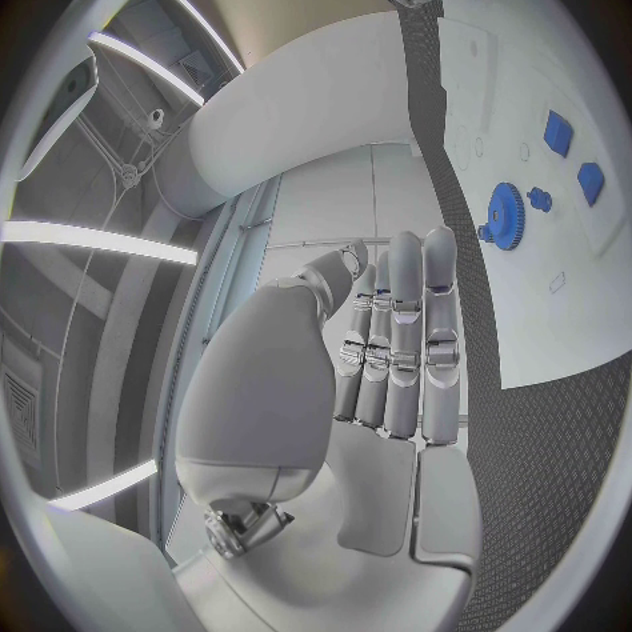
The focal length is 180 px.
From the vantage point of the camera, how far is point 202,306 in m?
1.458

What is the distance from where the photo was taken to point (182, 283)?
138.1cm

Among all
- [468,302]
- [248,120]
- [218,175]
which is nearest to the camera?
[468,302]

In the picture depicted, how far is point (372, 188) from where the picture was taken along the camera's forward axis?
121.6 centimetres

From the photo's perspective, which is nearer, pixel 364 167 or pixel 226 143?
pixel 226 143

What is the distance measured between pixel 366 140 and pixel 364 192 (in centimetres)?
32.2

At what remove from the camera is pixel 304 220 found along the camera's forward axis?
4.403ft

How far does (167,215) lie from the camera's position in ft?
4.374

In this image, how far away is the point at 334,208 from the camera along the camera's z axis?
128.1cm

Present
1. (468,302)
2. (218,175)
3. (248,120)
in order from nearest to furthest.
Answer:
1. (468,302)
2. (248,120)
3. (218,175)

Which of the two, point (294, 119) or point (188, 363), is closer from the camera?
point (294, 119)

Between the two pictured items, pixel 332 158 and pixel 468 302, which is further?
pixel 332 158

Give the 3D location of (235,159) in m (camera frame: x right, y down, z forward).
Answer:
(-0.637, -0.981, 1.132)

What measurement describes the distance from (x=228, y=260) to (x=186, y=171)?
0.850 m

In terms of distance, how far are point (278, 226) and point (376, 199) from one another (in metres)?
0.809

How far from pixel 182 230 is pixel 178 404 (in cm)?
139.8

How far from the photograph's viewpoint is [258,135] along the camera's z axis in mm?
997

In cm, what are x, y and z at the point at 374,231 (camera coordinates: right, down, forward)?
(39.0, -45.9, 112.9)

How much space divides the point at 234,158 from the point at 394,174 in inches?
49.83

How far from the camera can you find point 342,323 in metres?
0.969

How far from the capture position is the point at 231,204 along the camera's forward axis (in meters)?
1.780

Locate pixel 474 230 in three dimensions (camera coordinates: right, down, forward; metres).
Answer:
(0.248, -0.109, 0.205)

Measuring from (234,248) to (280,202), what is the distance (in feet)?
2.331
